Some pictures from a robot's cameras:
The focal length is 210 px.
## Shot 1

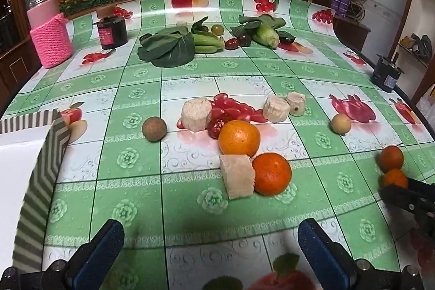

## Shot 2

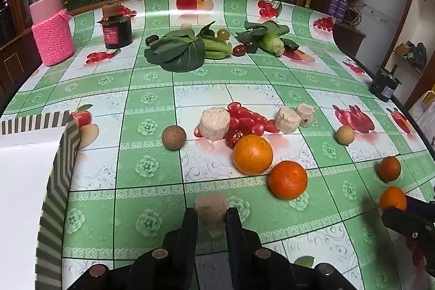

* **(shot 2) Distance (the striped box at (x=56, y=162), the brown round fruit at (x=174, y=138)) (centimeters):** 10.2
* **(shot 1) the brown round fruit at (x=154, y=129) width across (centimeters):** 2.2
